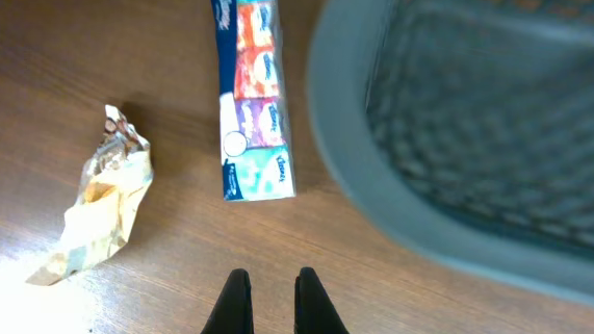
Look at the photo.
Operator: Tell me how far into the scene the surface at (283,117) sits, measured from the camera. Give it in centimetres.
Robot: 36.2 centimetres
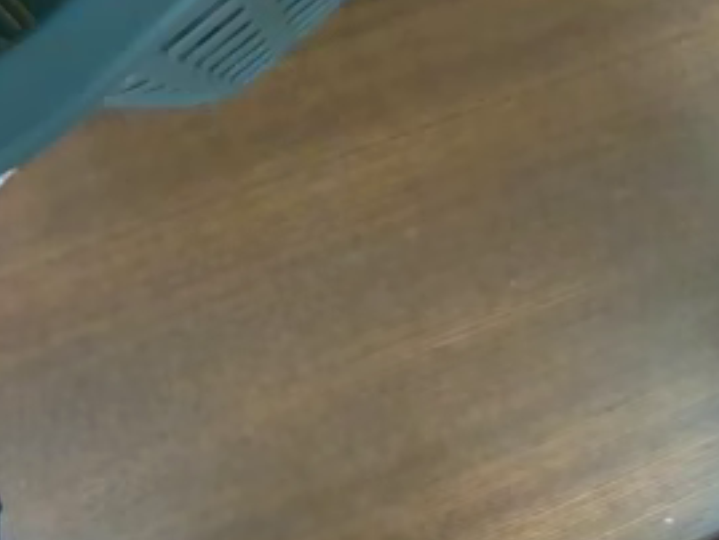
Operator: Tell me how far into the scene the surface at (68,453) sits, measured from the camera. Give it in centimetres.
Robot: 44.4 centimetres
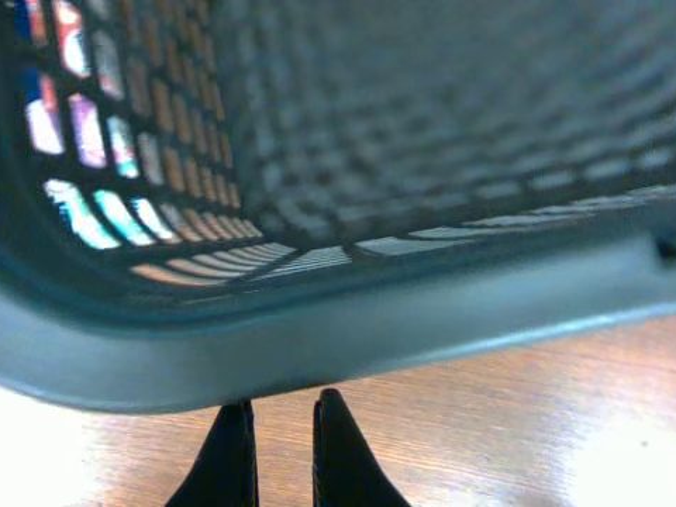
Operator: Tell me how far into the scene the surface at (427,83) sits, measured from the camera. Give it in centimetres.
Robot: 34.1 centimetres
